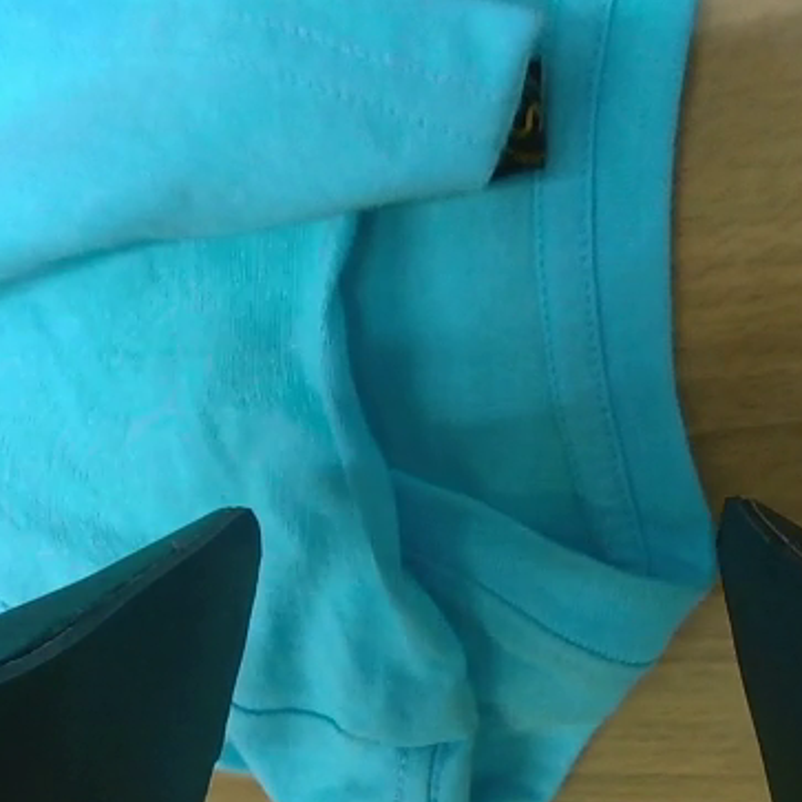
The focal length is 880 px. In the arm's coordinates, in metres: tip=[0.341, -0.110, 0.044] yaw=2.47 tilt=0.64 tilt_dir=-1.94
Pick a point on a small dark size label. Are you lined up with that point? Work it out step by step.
Small dark size label: pixel (524, 151)
Going straight down, the gripper lands at: (496, 510)
Error right in the image ≈ 0.006 m
Error up in the image ≈ 0.061 m
Image right, in the arm's axes = (cos(yaw), sin(yaw)) = (cos(2.47), sin(2.47)) = (-0.783, 0.622)
Image up, in the arm's axes = (-sin(yaw), cos(yaw)) = (-0.622, -0.783)
Move = error right × image right + error up × image up = 0.006 × (-0.783, 0.622) + 0.061 × (-0.622, -0.783) = (-0.043, -0.044) m
Target = tip + move = (0.341, -0.110) + (-0.043, -0.044) = (0.298, -0.154) m
Length of the move = √((-0.043)² + (-0.044)²) = 0.062 m
Lined up (within 0.02 m)? 0.062 ≥ 0.02, so no
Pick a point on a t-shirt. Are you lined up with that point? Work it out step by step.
T-shirt: pixel (166, 250)
Going straight down, the gripper lands at: (496, 510)
Error right in the image ≈ -0.057 m
Error up in the image ≈ 0.046 m
Image right, in the arm's axes = (cos(yaw), sin(yaw)) = (cos(2.47), sin(2.47)) = (-0.783, 0.622)
Image up, in the arm's axes = (-sin(yaw), cos(yaw)) = (-0.622, -0.783)
Move = error right × image right + error up × image up = -0.057 × (-0.783, 0.622) + 0.046 × (-0.622, -0.783) = (0.016, -0.071) m
Target = tip + move = (0.341, -0.110) + (0.016, -0.071) = (0.357, -0.181) m
Length of the move = √(0.016² + (-0.071)²) = 0.073 m
Lined up (within 0.02 m)? 0.073 ≥ 0.02, so no
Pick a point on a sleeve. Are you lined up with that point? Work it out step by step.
Sleeve: pixel (38, 96)
Going straight down, the gripper lands at: (496, 510)
Error right in the image ≈ -0.067 m
Error up in the image ≈ 0.070 m
Image right, in the arm's axes = (cos(yaw), sin(yaw)) = (cos(2.47), sin(2.47)) = (-0.783, 0.622)
Image up, in the arm's axes = (-sin(yaw), cos(yaw)) = (-0.622, -0.783)
Move = error right × image right + error up × image up = -0.067 × (-0.783, 0.622) + 0.070 × (-0.622, -0.783) = (0.009, -0.096) m
Target = tip + move = (0.341, -0.110) + (0.009, -0.096) = (0.350, -0.206) m
Length of the move = √(0.009² + (-0.096)²) = 0.096 m
Lined up (within 0.02 m)? 0.096 ≥ 0.02, so no
